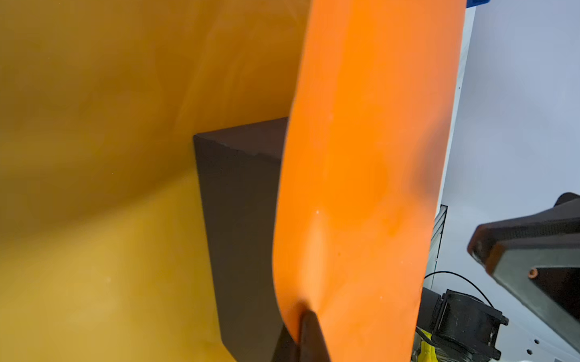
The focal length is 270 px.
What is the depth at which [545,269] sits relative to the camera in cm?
12.7

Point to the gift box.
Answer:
(241,207)

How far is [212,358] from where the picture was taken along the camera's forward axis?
0.566 ft

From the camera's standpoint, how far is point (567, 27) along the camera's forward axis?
1.480 feet

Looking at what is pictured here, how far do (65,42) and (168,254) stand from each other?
3.49 inches

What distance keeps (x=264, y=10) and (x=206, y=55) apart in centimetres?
4.3

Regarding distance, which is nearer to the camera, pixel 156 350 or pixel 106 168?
pixel 106 168

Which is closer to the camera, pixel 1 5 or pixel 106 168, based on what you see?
pixel 1 5

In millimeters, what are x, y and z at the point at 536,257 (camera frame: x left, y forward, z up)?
(-106, 112, -31)

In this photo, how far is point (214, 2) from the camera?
0.121 metres

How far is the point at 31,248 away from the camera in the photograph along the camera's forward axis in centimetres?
9.6

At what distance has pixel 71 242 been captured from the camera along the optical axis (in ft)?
0.342

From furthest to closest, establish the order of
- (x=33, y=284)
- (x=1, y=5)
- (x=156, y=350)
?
1. (x=156, y=350)
2. (x=33, y=284)
3. (x=1, y=5)

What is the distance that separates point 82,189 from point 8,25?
0.164 ft

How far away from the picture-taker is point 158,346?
0.466 ft

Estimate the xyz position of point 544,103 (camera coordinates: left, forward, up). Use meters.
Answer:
(-0.494, 0.498, 0.141)

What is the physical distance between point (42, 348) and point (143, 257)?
0.136ft

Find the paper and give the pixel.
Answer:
(362, 145)

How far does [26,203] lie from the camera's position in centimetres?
9.2
